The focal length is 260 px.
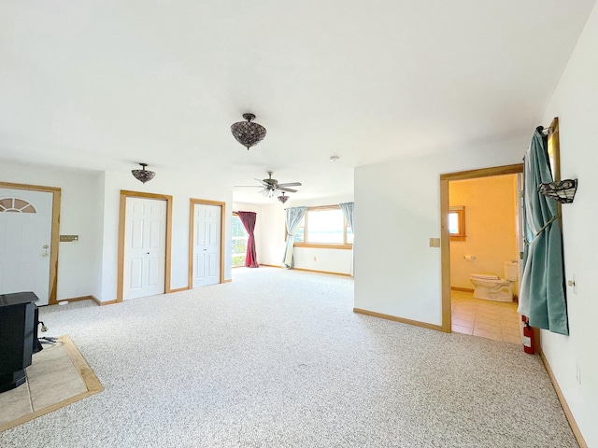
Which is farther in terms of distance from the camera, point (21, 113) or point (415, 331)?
point (415, 331)

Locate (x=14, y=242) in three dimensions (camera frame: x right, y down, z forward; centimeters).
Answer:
(-439, 28, 400)

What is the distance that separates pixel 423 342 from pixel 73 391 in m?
3.22

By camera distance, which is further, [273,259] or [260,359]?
[273,259]

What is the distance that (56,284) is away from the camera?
4324 mm

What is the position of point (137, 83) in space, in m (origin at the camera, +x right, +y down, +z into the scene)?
(-1.14, -0.99, 1.83)

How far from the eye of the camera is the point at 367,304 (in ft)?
12.4

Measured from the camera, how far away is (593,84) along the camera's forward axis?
1262mm

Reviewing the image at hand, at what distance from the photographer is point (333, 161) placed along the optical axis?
373 cm

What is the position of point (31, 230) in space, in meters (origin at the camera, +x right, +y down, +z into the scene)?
(-4.27, 0.10, 4.13)

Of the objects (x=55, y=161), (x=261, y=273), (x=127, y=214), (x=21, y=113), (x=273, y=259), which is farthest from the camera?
(x=273, y=259)

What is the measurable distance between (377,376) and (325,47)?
2.43 metres

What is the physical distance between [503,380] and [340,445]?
1.57m

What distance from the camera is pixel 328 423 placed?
5.36 ft

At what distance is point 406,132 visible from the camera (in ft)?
8.62

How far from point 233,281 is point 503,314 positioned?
17.0 ft

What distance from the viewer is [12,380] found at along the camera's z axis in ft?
6.63

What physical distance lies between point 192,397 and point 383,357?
1.70 m

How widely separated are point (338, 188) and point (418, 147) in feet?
9.87

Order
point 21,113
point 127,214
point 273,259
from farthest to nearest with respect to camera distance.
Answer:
point 273,259 > point 127,214 > point 21,113

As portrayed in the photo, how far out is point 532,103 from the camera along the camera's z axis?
2062 millimetres

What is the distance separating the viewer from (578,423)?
1.51m

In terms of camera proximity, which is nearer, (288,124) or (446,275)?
(288,124)
